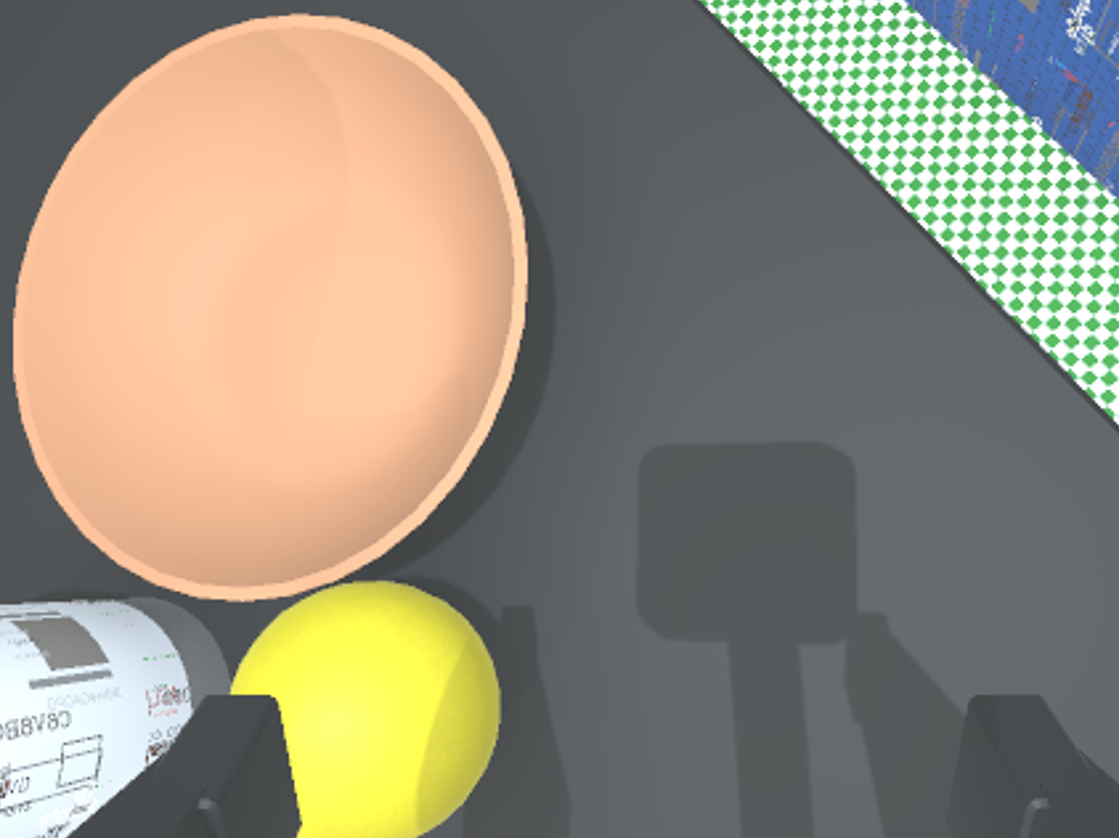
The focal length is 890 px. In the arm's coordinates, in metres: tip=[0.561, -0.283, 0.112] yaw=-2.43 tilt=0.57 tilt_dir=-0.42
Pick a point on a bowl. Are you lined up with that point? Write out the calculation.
Bowl: at (269, 308)
Going straight down, the gripper lands at: (755, 652)
Offset right in the picture ~ -0.129 m
Offset up in the picture ~ 0.088 m
Picture right, in the arm's axes = (cos(yaw), sin(yaw)) = (cos(-2.43), sin(-2.43)) = (-0.757, -0.653)
Picture up, in the arm's axes = (-sin(yaw), cos(yaw)) = (0.653, -0.757)
Move = offset right * picture right + offset up * picture up = -0.129 * (-0.757, -0.653) + 0.088 * (0.653, -0.757) = (0.155, 0.018) m
Goal = tip + move = (0.561, -0.283) + (0.155, 0.018) = (0.716, -0.265) m
Length of the move = sqrt(0.155**2 + 0.018**2) = 0.156 m
Lined up (within 0.02 m)? 0.156 >= 0.02, so no
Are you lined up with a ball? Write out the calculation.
Ball: at (377, 712)
Going straight down, the gripper lands at: (755, 652)
Offset right in the picture ~ -0.065 m
Offset up in the picture ~ -0.008 m
Picture right, in the arm's axes = (cos(yaw), sin(yaw)) = (cos(-2.43), sin(-2.43)) = (-0.757, -0.653)
Picture up, in the arm's axes = (-sin(yaw), cos(yaw)) = (0.653, -0.757)
Move = offset right * picture right + offset up * picture up = -0.065 * (-0.757, -0.653) + (-0.008) * (0.653, -0.757) = (0.044, 0.049) m
Goal = tip + move = (0.561, -0.283) + (0.044, 0.049) = (0.605, -0.234) m
Length of the move = sqrt(0.044**2 + 0.049**2) = 0.066 m
Lined up (within 0.02 m)? 0.066 >= 0.02, so no
